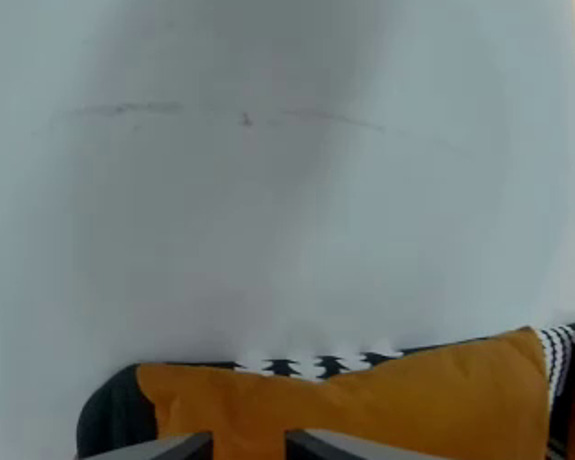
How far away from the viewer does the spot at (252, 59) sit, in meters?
Approx. 0.266 m
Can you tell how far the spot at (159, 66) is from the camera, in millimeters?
Approx. 239 mm
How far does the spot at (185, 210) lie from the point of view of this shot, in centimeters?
Approx. 26.9 cm
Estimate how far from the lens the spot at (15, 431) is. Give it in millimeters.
Approx. 209 mm
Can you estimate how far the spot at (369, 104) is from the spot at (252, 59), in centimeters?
Approx. 13.5 cm
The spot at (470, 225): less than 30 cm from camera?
No
